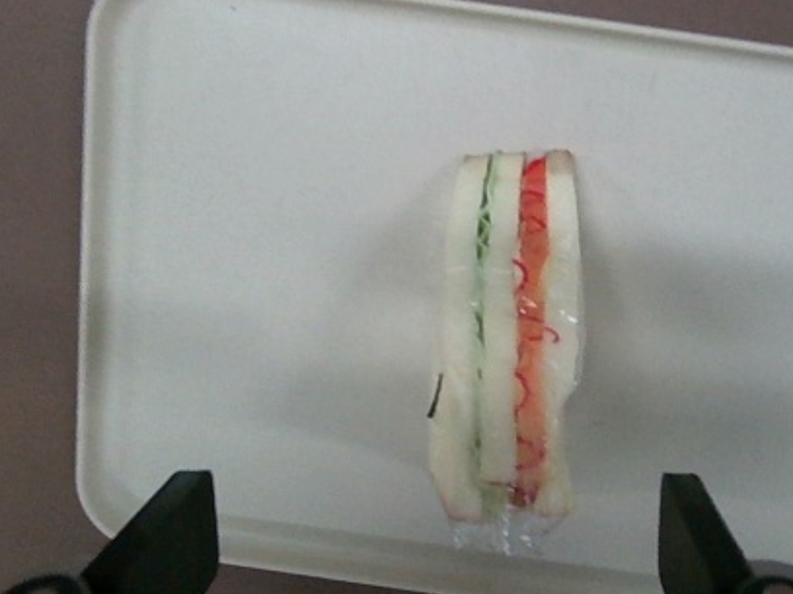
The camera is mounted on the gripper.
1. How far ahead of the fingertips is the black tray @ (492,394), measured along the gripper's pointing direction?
Can't see any black tray
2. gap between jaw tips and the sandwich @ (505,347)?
12 centimetres
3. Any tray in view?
Yes
